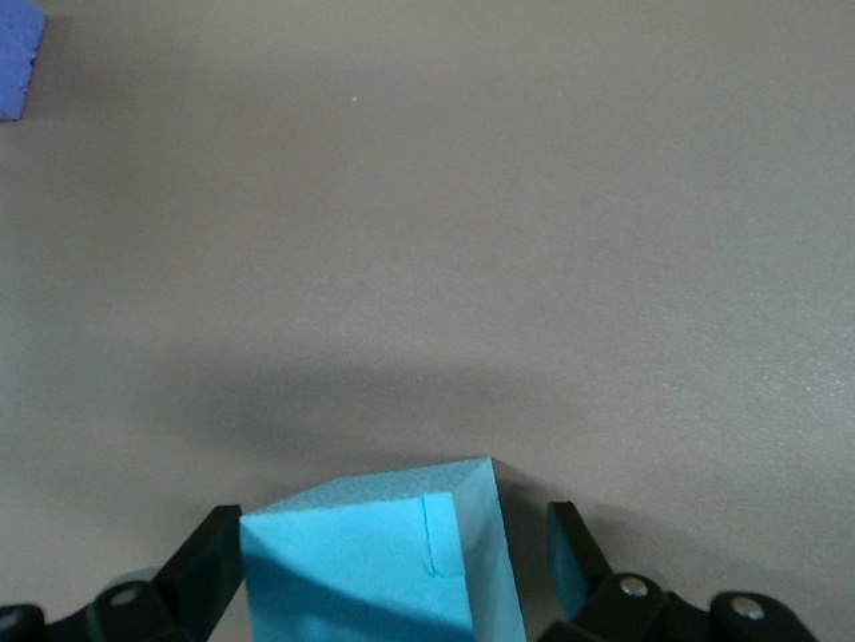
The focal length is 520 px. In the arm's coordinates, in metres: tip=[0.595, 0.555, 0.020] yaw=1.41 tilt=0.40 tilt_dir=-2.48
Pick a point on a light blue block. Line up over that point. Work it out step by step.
Light blue block: at (388, 555)
Spot straight below the gripper: (396, 511)
Offset right in the image ≈ 0.013 m
Offset up in the image ≈ -0.002 m
Image right, in the arm's axes = (cos(yaw), sin(yaw)) = (cos(1.41), sin(1.41)) = (0.160, 0.987)
Image up, in the arm's axes = (-sin(yaw), cos(yaw)) = (-0.987, 0.160)
Move = offset right × image right + offset up × image up = 0.013 × (0.160, 0.987) + (-0.002) × (-0.987, 0.160) = (0.004, 0.013) m
New position = tip + move = (0.595, 0.555) + (0.004, 0.013) = (0.599, 0.568) m
Length of the move = √(0.004² + 0.013²) = 0.014 m
Already lined up (within 0.02 m)? 0.014 < 0.02, so yes
